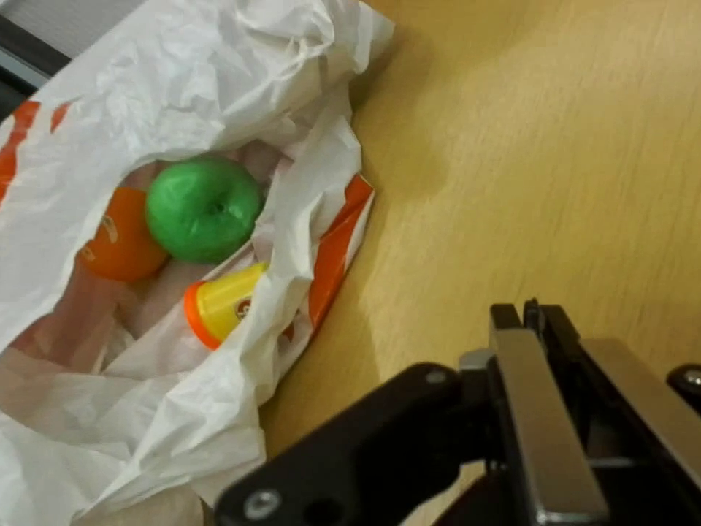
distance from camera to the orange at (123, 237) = 418 mm
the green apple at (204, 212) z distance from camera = 371 mm
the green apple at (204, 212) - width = 81 mm
